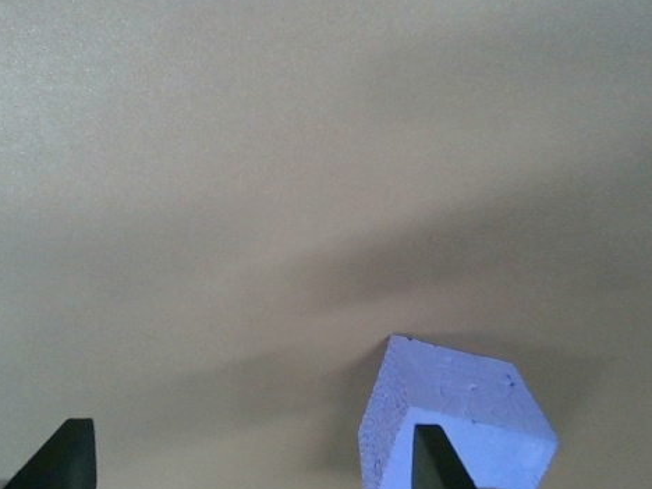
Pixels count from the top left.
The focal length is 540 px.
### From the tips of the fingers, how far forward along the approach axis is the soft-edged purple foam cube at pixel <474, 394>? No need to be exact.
0.06m

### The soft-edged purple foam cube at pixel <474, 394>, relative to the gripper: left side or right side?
right

